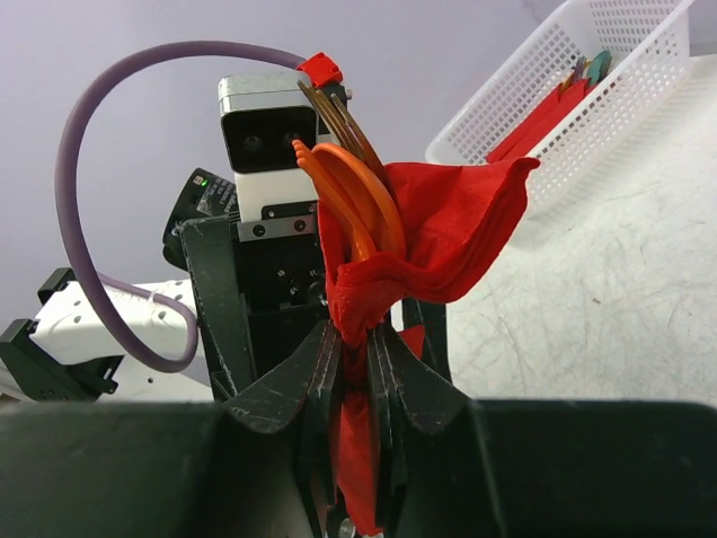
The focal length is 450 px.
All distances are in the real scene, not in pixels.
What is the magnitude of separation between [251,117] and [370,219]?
3.70 inches

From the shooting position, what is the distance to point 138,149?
670 mm

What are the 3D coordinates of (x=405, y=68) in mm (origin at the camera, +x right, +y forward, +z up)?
(79, 750, 341)

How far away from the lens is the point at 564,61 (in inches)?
28.98

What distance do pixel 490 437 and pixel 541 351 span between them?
0.513 m

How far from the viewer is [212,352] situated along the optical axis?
0.665ft

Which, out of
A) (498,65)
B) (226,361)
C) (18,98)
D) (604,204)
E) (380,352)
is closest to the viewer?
(380,352)

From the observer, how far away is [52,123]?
628 millimetres

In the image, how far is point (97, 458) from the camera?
0.031 m

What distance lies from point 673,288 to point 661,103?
0.288 meters

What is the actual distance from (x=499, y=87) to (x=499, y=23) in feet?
0.414

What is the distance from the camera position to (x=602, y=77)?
0.675 m

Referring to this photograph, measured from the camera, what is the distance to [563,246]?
0.562 m

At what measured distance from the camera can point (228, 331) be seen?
18.1cm

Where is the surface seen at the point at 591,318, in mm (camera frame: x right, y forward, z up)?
(250, 476, -53)

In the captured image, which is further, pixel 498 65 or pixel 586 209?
pixel 498 65

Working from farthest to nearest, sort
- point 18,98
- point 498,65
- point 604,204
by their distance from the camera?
point 498,65, point 18,98, point 604,204

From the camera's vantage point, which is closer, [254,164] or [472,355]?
[254,164]

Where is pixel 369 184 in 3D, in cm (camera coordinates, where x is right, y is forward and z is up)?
(0.3, 11.2, 2.1)

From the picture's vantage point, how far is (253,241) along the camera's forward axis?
20.7 centimetres

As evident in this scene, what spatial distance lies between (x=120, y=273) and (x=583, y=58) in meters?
0.843

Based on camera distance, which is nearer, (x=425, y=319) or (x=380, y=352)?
(x=380, y=352)
